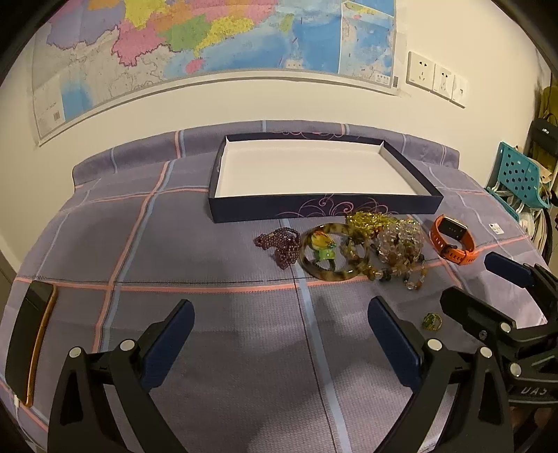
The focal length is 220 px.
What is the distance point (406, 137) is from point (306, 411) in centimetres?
56.5

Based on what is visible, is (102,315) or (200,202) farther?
(200,202)

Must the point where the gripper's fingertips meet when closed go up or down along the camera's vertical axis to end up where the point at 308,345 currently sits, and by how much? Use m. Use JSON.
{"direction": "down", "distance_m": 0.036}

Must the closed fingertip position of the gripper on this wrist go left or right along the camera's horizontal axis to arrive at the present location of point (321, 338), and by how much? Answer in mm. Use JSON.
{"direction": "right", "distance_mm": 29}

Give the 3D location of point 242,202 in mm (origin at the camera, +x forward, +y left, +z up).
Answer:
(201, 36, 37)

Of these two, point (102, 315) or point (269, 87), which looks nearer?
point (102, 315)

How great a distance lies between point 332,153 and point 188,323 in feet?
1.139

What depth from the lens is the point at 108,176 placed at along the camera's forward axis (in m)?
0.314

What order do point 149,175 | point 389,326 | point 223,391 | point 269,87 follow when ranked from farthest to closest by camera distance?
point 269,87 → point 149,175 → point 223,391 → point 389,326

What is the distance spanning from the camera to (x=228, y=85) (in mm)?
323

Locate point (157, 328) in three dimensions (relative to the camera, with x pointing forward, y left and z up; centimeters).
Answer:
(7.3, 5.1, -3.7)

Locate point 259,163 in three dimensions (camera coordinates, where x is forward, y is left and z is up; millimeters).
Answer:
(307, 31, 116)

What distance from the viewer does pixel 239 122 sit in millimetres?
372

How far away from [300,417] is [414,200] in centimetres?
25.6

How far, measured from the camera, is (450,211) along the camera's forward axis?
0.835 feet

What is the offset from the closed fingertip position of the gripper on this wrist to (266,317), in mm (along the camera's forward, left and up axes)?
(15, 9, -20)

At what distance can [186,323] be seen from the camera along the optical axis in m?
0.095

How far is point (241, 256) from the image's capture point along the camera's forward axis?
0.611ft

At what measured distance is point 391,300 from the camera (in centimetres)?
15.5

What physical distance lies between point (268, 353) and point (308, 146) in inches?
13.00

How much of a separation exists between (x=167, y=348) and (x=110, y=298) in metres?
0.121

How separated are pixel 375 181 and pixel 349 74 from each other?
25.9cm

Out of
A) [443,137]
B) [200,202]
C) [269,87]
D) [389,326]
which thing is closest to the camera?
[389,326]

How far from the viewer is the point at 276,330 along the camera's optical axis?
0.454 feet

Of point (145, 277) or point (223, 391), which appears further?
point (145, 277)

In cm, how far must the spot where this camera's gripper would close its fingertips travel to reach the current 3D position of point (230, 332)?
4.5

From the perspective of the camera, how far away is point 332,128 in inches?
15.40
